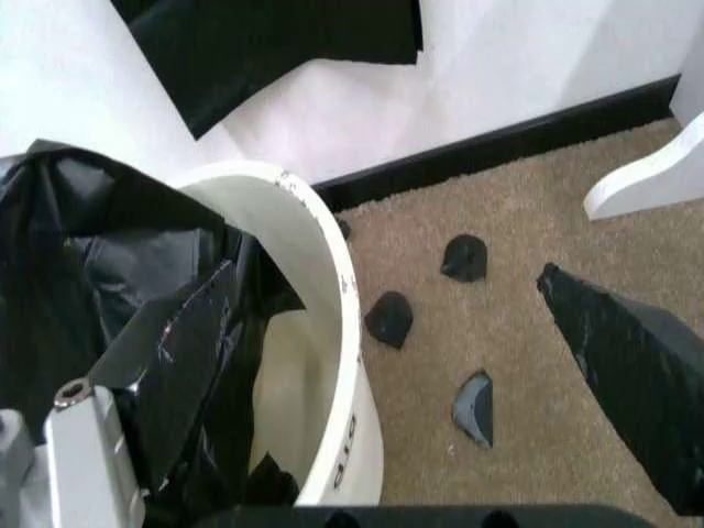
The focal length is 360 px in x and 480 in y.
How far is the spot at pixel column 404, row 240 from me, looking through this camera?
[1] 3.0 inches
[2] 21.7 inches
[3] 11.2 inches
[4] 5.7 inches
[2]
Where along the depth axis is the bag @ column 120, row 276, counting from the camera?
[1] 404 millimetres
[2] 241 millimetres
[2]
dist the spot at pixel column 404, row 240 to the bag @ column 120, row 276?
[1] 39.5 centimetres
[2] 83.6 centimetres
[1]
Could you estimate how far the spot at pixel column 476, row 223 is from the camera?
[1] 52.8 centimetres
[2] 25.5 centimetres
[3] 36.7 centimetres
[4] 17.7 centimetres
[1]
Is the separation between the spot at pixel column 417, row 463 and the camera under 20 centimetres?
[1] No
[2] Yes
[1]
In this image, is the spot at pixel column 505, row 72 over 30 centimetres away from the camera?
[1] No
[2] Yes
[2]
